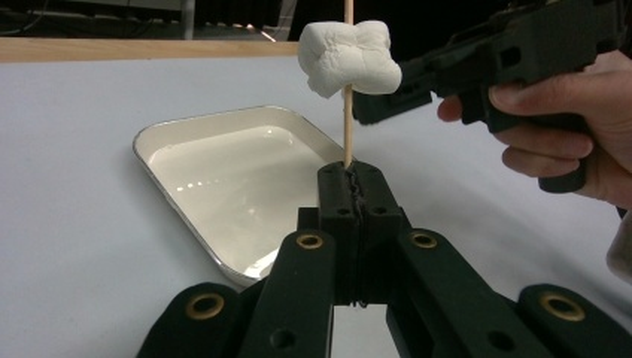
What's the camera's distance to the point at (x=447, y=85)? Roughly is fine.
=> 6in
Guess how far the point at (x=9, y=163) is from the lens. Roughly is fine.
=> 8in
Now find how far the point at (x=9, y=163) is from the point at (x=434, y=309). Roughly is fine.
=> 10in
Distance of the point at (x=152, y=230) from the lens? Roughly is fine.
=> 7in
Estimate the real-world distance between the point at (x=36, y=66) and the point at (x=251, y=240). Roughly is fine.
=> 10in
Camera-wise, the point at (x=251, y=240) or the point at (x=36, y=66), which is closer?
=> the point at (x=251, y=240)
